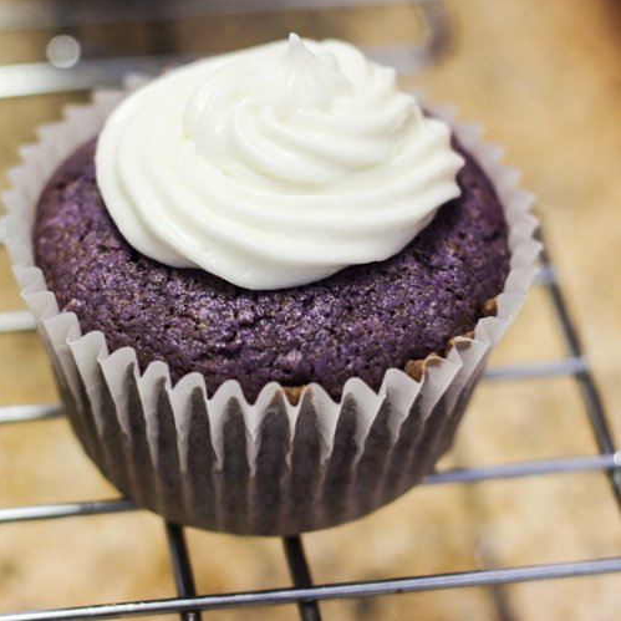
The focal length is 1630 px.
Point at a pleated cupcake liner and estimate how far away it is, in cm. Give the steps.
Position in the image: (273, 431)
Edges: (49, 352), (456, 423)
Apparent size = √((456 − 49)² + (423 − 352)²) = 413 px
Real size ≈ 5.6 cm
Depth = focal length × real size ÷ apparent size = 1630 × 5.6 ÷ 413 = 22.1 cm
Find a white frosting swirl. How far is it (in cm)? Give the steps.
Position in the image: (274, 164)
Edges: (97, 172), (461, 159)
Apparent size = √((461 − 97)² + (172 − 159)²) = 364 px
Real size ≈ 4.8 cm
Depth = focal length × real size ÷ apparent size = 1630 × 4.8 ÷ 364 = 21.5 cm
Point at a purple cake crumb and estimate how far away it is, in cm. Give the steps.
Position in the image: (273, 319)
Edges: (49, 285), (493, 296)
Apparent size = √((493 − 49)² + (296 − 285)²) = 444 px
Real size ≈ 5.9 cm
Depth = focal length × real size ÷ apparent size = 1630 × 5.9 ÷ 444 = 21.7 cm
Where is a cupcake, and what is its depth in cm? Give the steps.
Position in the image: (268, 281)
Edges: (18, 278), (525, 289)
Apparent size = √((525 − 18)² + (289 − 278)²) = 507 px
Real size ≈ 6.8 cm
Depth = focal length × real size ÷ apparent size = 1630 × 6.8 ÷ 507 = 21.9 cm
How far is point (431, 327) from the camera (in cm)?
21.5
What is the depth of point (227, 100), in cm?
22.2
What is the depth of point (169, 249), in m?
0.214
